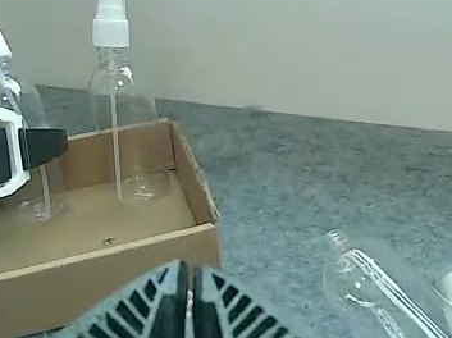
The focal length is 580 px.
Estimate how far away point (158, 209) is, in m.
0.386
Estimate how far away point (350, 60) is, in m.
0.454
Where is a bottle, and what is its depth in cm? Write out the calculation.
Location: (123, 108)
Opposite edges: (97, 11), (152, 198)
Size in pixels = √((152 - 97)² + (198 - 11)²) = 195 px
Actual size ≈ 13.0 cm
Depth = focal length × actual size / size in pixels = 580 × 13.0 / 195 = 38.7 cm
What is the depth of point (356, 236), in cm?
34.3
